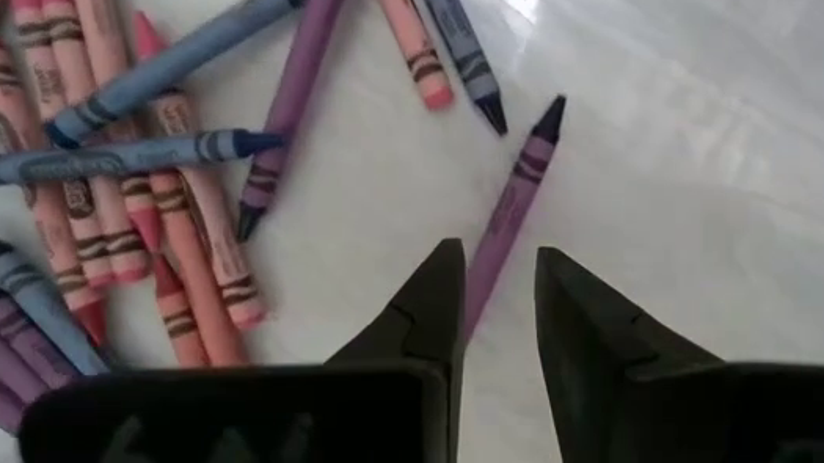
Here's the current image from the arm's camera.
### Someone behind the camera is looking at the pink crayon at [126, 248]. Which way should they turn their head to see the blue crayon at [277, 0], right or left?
right

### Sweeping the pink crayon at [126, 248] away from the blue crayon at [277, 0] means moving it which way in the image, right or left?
left

